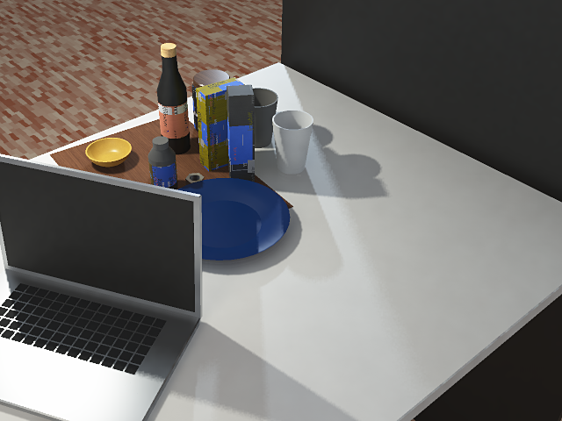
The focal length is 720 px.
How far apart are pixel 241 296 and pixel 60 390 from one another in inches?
12.61

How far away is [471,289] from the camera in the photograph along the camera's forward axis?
1191 mm

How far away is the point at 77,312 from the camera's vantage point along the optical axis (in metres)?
1.109

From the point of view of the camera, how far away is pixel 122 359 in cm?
103.7

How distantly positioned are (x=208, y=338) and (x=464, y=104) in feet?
2.472

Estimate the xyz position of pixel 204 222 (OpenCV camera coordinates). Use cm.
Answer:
(-14.1, 2.2, 130.9)

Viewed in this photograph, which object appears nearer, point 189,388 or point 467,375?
point 189,388

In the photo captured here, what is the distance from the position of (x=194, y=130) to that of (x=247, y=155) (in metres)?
0.251

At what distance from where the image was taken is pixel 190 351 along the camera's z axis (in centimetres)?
106.9

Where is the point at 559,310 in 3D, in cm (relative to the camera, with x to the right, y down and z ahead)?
(58.0, 20.8, 152.3)

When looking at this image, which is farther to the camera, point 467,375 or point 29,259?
point 467,375

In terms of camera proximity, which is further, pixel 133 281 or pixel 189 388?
pixel 133 281

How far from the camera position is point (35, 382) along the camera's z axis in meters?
0.999

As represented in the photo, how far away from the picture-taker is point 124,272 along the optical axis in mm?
1109

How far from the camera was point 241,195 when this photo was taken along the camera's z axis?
137.0cm

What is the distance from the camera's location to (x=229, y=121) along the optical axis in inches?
52.00

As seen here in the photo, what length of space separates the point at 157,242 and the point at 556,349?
0.965 metres

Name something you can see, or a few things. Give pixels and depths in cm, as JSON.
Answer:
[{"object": "cup", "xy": [291, 139], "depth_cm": 138.8}, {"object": "bowl", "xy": [108, 152], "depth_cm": 149.0}, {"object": "laptop", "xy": [78, 296], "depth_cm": 114.0}, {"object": "box", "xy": [241, 132], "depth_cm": 133.8}]
